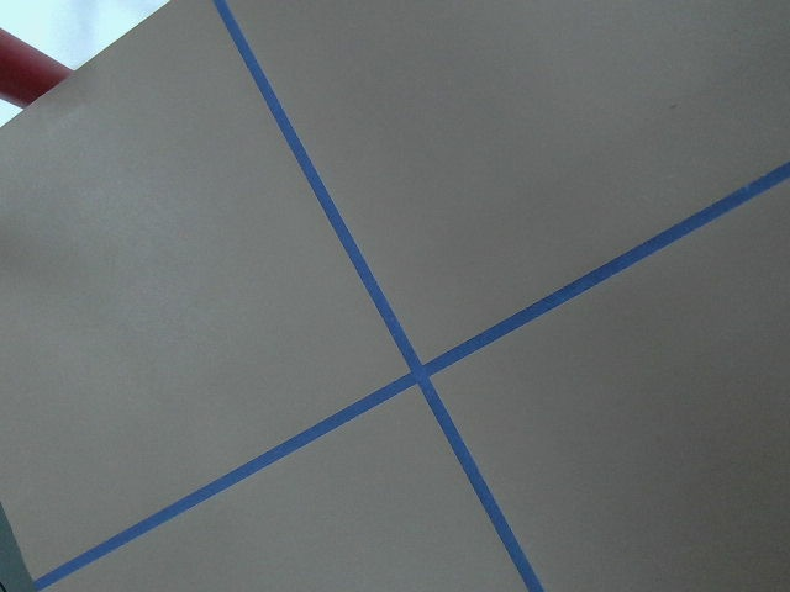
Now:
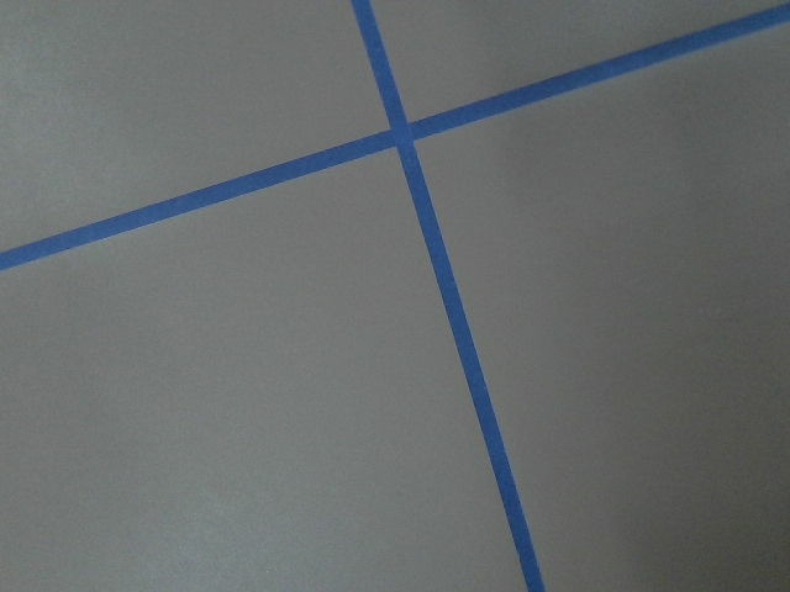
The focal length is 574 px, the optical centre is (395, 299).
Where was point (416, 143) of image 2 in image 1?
[431, 378]
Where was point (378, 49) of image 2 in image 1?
[391, 318]
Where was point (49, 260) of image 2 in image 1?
[198, 506]
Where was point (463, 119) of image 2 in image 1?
[461, 354]
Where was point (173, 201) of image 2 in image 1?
[272, 451]
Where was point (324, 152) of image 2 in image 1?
[367, 397]
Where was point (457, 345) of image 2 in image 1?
[495, 528]
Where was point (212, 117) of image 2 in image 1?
[289, 387]
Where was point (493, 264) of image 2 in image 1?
[508, 459]
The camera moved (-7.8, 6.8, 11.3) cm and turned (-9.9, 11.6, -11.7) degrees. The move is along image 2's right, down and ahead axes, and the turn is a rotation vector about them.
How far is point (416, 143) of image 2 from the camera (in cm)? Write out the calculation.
In image 1: (431, 378)
Lens distortion: small
With the camera's turn undone = (431, 378) rotated by (9.9, -11.6, 11.7) degrees = (308, 273)
Disparity in y = 273 − 143 = 130 px
Pixels from centre = 273 − 299 = -26 px
Depth = (focal length × move down − pixels from centre × move ahead) ÷ disparity = (574 × 6.8 − (-26) × 11.3) ÷ 130 = (3903.2 − (-293.8)) ÷ 130 = 4197 ÷ 130 = 32.3 cm
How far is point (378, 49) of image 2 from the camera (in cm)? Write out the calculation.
In image 1: (391, 318)
Lens distortion: small
With the camera's turn undone = (391, 318) rotated by (9.9, -11.6, 11.7) degrees = (279, 205)
Disparity in y = 205 − 49 = 156 px
Pixels from centre = 205 − 299 = -94 px
Depth = (focal length × move down − pixels from centre × move ahead) ÷ disparity = (574 × 6.8 − (-94) × 11.3) ÷ 156 = (3903.2 − (-1062.2)) ÷ 156 = 4965.4 ÷ 156 = 31.8 cm
